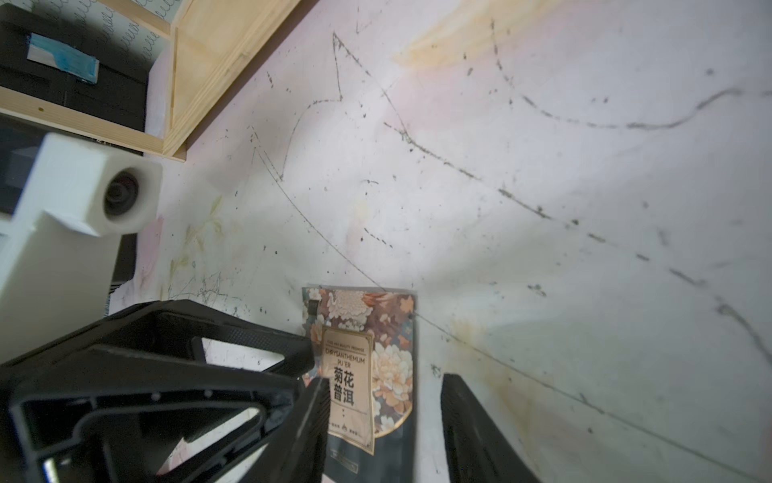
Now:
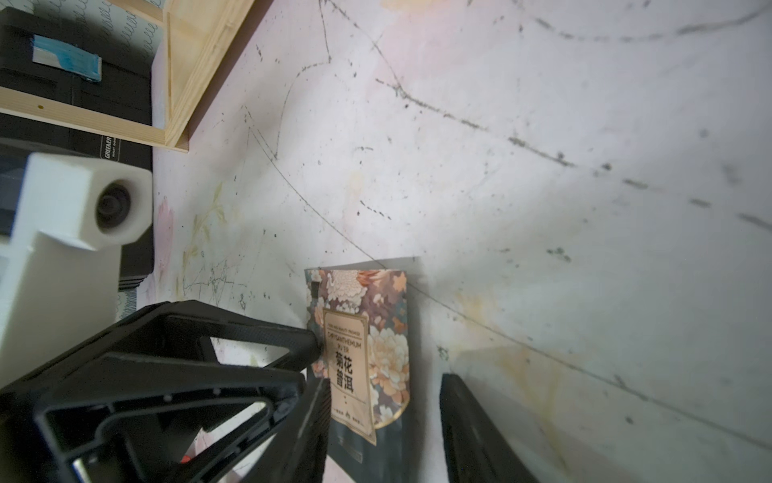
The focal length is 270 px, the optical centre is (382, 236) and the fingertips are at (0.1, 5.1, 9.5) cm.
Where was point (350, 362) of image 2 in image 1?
[352, 376]
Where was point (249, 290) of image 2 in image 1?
[244, 304]
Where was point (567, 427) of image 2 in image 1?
[541, 437]
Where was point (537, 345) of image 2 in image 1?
[518, 366]
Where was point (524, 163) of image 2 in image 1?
[510, 211]
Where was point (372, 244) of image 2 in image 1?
[373, 269]
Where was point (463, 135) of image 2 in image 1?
[460, 182]
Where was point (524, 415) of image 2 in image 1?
[506, 427]
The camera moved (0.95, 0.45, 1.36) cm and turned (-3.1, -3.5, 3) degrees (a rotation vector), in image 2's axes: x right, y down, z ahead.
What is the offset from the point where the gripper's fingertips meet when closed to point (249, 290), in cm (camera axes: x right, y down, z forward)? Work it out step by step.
Same point in image 1: (244, 304)
Lens distortion: small
Corrected for the turn = (244, 304) rotated by (3.1, 3.5, -3) degrees = (269, 293)
Shift in x = 269 - 249 = 20 px
Pixels from centre = 269 - 382 = -113 px
Depth = (focal length · move right - pixels from centre · move ahead) / shift = (270 · 0.95 - (-113) · 1.36) / 20 = (256.5 - (-153.68)) / 20 = 410.18 / 20 = 20.5 cm
Right of the camera ≈ -10.0 cm
Down from the camera ≈ 3.9 cm
Offset = (right, down, depth) - fingertips = (-10.0, 3.9, 20.5) - (0.1, 5.1, 9.5) = (-10.1, -1.2, 11.0) cm
Is that point where the fingertips would close? no
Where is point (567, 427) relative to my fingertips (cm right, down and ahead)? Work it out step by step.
Same point in image 1: (541, 437)
Lens distortion: small, but non-square pixels can throw off triangulation
Depth by eye ≈ 7.6 cm
Right of the camera ≈ 5.2 cm
Down from the camera ≈ 5.0 cm
Offset = (right, down, depth) - fingertips = (5.2, 5.0, 7.6) - (0.1, 5.1, 9.5) = (5.1, -0.1, -1.9) cm
Is that point where the fingertips would close? no
